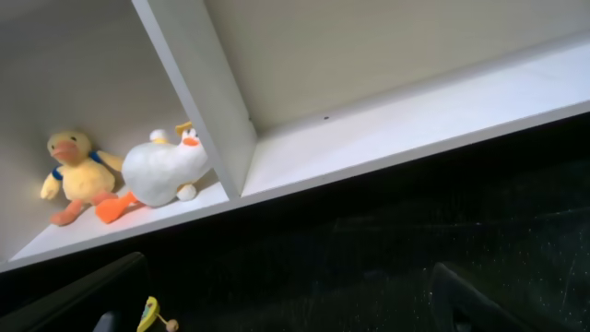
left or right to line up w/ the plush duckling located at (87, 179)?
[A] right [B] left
[B]

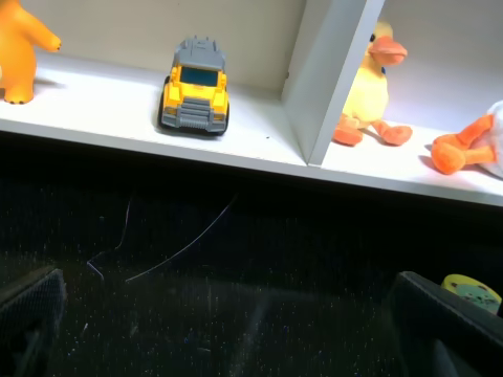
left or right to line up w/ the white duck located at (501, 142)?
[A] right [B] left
[A]

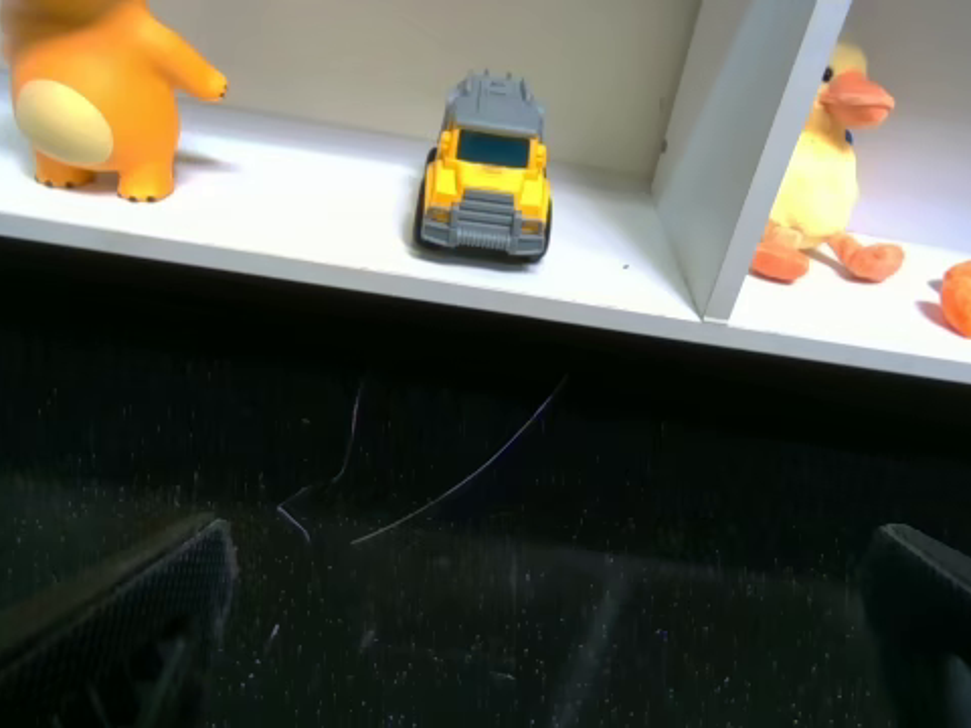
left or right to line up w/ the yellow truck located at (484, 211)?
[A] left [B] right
[A]

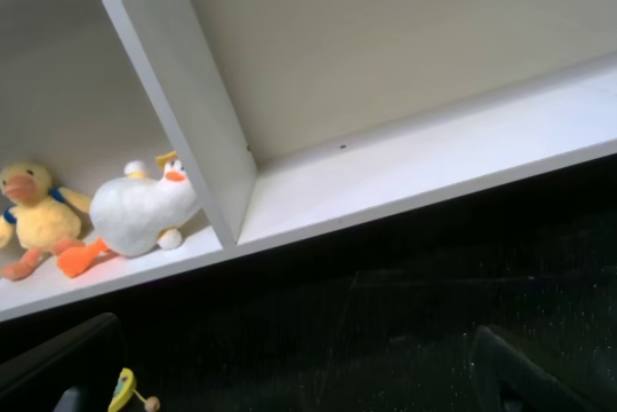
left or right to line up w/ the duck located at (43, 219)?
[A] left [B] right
[A]

